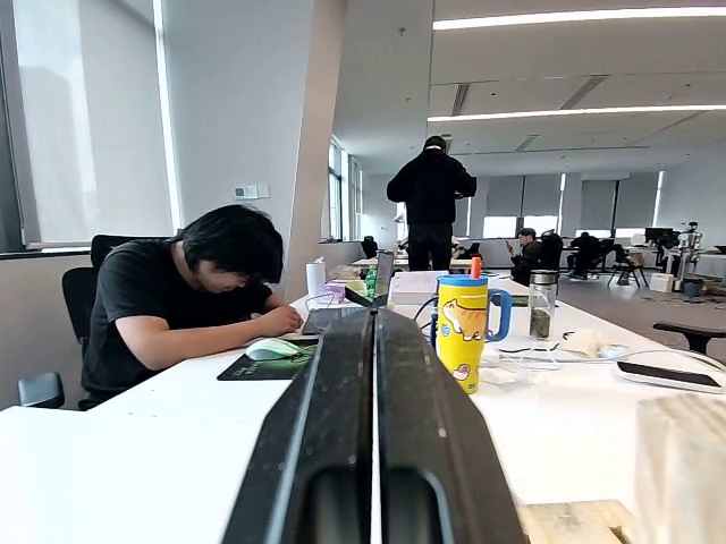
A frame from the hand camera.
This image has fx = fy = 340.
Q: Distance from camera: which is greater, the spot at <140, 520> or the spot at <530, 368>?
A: the spot at <530, 368>
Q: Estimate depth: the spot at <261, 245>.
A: roughly 96.4 cm
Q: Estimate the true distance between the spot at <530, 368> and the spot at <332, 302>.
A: roughly 88.7 cm
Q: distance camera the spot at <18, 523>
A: roughly 32.5 cm
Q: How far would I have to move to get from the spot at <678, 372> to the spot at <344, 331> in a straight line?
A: roughly 84.5 cm
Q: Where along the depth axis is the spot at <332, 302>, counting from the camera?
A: roughly 144.3 cm
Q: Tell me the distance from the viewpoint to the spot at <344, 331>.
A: roughly 7.8 cm
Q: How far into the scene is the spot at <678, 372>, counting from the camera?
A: roughly 65.8 cm
